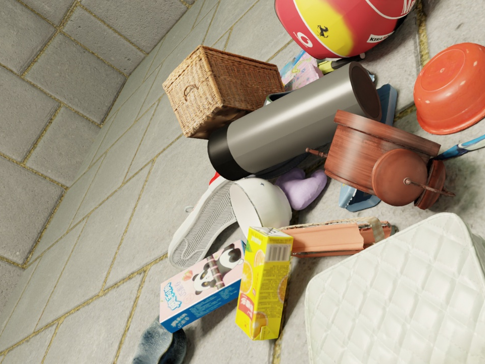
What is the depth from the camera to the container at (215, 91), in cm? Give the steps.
Edge pixels: (179, 125), (277, 67)
Real size across the line of sight ~ 19.7 cm
Size in pixels = sqrt((277 - 179)**2 + (125 - 67)**2) = 114 px
Focal length ~ 460 px
Distance = focal length * real size / size in pixels = 460 * 19.7 / 114 = 79.5 cm
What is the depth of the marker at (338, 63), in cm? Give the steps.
Edge pixels: (317, 66), (365, 57)
Real size across the line of sight ~ 8.9 cm
Size in pixels = sqrt((365 - 317)**2 + (66 - 57)**2) = 49 px
Distance = focal length * real size / size in pixels = 460 * 8.9 / 49 = 83.6 cm
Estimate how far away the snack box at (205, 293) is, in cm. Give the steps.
Edge pixels: (242, 241), (163, 326)
Real size across the line of sight ~ 18.1 cm
Size in pixels = sqrt((242 - 163)**2 + (326 - 241)**2) = 116 px
Distance = focal length * real size / size in pixels = 460 * 18.1 / 116 = 71.8 cm
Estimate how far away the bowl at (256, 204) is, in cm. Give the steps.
Edge pixels: (233, 212), (287, 198)
Real size across the line of sight ~ 8.4 cm
Size in pixels = sqrt((287 - 233)**2 + (212 - 198)**2) = 56 px
Distance = focal length * real size / size in pixels = 460 * 8.4 / 56 = 69.0 cm
